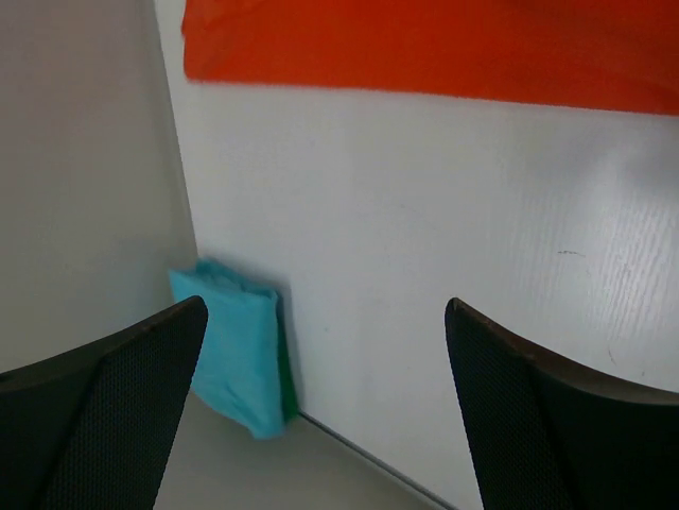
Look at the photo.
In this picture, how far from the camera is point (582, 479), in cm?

6.6 centimetres from the camera.

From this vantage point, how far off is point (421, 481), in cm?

Depth: 47.0 centimetres.

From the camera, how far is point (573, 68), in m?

It's about 0.247 metres away.

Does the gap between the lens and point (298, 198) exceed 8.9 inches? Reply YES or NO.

YES.

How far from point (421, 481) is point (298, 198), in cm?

That's roughly 34.9 centimetres.

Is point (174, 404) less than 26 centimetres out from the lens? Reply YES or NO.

YES.

